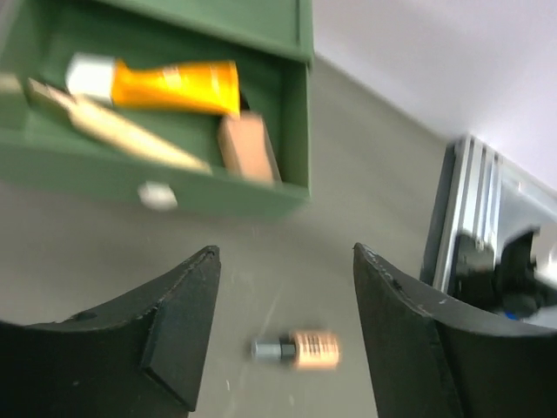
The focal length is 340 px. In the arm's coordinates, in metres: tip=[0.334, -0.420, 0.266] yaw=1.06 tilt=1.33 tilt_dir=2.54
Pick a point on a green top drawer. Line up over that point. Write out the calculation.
Green top drawer: at (275, 26)
Where the gripper would land: (208, 321)
Error right in the image ~ -0.001 m
Error up in the image ~ 0.177 m
Image right, in the arm's axes = (cos(yaw), sin(yaw)) = (cos(1.06), sin(1.06)) = (0.489, 0.872)
Image up, in the arm's axes = (-sin(yaw), cos(yaw)) = (-0.872, 0.489)
Move = error right * image right + error up * image up = -0.001 * (0.489, 0.872) + 0.177 * (-0.872, 0.489) = (-0.155, 0.086) m
Target = tip + move = (0.334, -0.420) + (-0.155, 0.086) = (0.179, -0.334) m
Distance to move = sqrt((-0.155)**2 + 0.086**2) = 0.177 m
Lined up before moving (within 0.02 m)? 0.177 >= 0.02, so no
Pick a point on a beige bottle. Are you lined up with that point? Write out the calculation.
Beige bottle: at (306, 350)
Where the gripper would land: (208, 321)
Error right in the image ~ 0.099 m
Error up in the image ~ -0.027 m
Image right, in the arm's axes = (cos(yaw), sin(yaw)) = (cos(1.06), sin(1.06)) = (0.489, 0.872)
Image up, in the arm's axes = (-sin(yaw), cos(yaw)) = (-0.872, 0.489)
Move = error right * image right + error up * image up = 0.099 * (0.489, 0.872) + (-0.027) * (-0.872, 0.489) = (0.072, 0.073) m
Target = tip + move = (0.334, -0.420) + (0.072, 0.073) = (0.406, -0.347) m
Distance to move = sqrt(0.072**2 + 0.073**2) = 0.103 m
Lined up (within 0.02 m)? 0.103 >= 0.02, so no
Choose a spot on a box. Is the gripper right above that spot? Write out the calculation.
Box: at (43, 154)
Where the gripper would land: (208, 321)
Error right in the image ~ -0.117 m
Error up in the image ~ 0.051 m
Image right, in the arm's axes = (cos(yaw), sin(yaw)) = (cos(1.06), sin(1.06)) = (0.489, 0.872)
Image up, in the arm's axes = (-sin(yaw), cos(yaw)) = (-0.872, 0.489)
Move = error right * image right + error up * image up = -0.117 * (0.489, 0.872) + 0.051 * (-0.872, 0.489) = (-0.102, -0.077) m
Target = tip + move = (0.334, -0.420) + (-0.102, -0.077) = (0.232, -0.497) m
Distance to move = sqrt((-0.102)**2 + (-0.077)**2) = 0.128 m
Lined up (within 0.02 m)? 0.128 >= 0.02, so no
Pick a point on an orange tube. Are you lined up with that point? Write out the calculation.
Orange tube: at (205, 87)
Where the gripper would land: (208, 321)
Error right in the image ~ -0.041 m
Error up in the image ~ 0.137 m
Image right, in the arm's axes = (cos(yaw), sin(yaw)) = (cos(1.06), sin(1.06)) = (0.489, 0.872)
Image up, in the arm's axes = (-sin(yaw), cos(yaw)) = (-0.872, 0.489)
Move = error right * image right + error up * image up = -0.041 * (0.489, 0.872) + 0.137 * (-0.872, 0.489) = (-0.140, 0.031) m
Target = tip + move = (0.334, -0.420) + (-0.140, 0.031) = (0.194, -0.389) m
Distance to move = sqrt((-0.140)**2 + 0.031**2) = 0.143 m
Lined up (within 0.02 m)? 0.143 >= 0.02, so no
